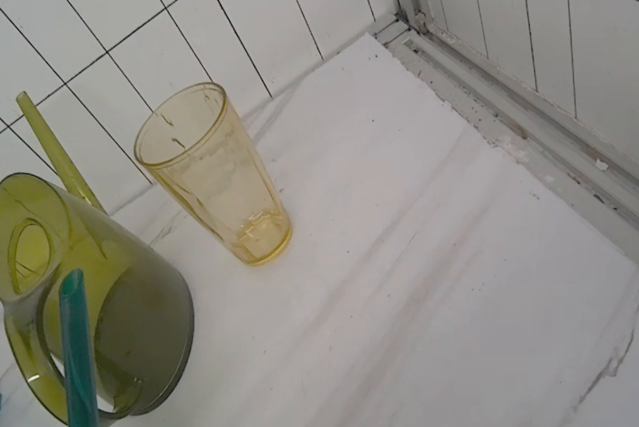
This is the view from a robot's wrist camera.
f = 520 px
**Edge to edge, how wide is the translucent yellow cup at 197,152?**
Around 7 cm.

